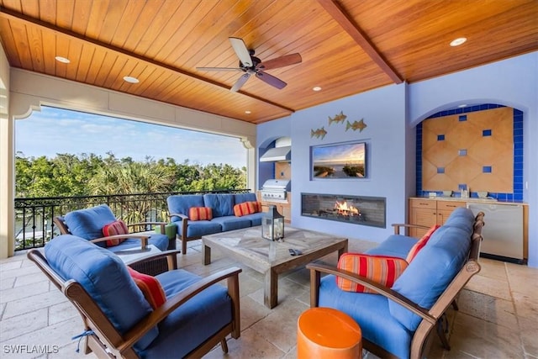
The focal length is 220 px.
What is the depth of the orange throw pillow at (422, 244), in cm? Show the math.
Endpoints: (436, 224), (406, 261)
Real span ~ 35.8 cm
Span in the image = sqrt((436 - 406)**2 + (261 - 224)**2) = 48 px
Depth = focal length * real span / span in the image = 220 * 35.8 / 48 = 164.1 cm
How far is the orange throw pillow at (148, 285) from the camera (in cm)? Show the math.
Endpoints: (128, 266), (156, 308)
Real span ~ 27.0 cm
Span in the image = sqrt((156 - 128)**2 + (308 - 266)**2) = 50 px
Depth = focal length * real span / span in the image = 220 * 27.0 / 50 = 118.8 cm
